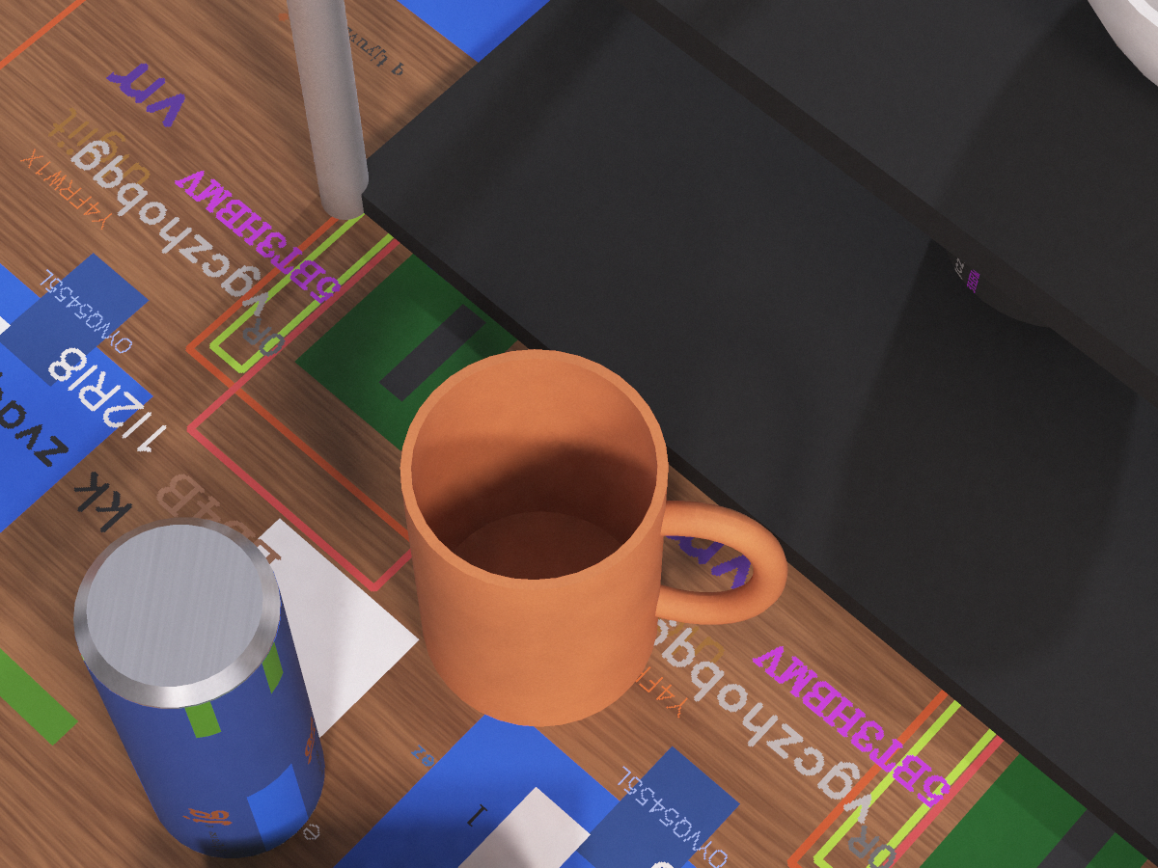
The depth of the can located at (203, 684) is 0.636 metres.
By my estimate, the mug located at (552, 508) is 0.798 metres from the camera.
The distance of the mug located at (552, 508) from the spot at pixel (726, 229) is about 0.115 metres.
The range from the camera to the spot at pixel (726, 229) is 0.839 metres.
Measured from the camera, the farther of the spot at pixel (396, 468) and the spot at pixel (631, 581) is the spot at pixel (396, 468).
Going straight from the spot at pixel (543, 754) to the can located at (203, 684) covers 0.160 metres.
The estimated distance from the spot at pixel (614, 155) to the spot at pixel (666, 565) is 0.147 metres.
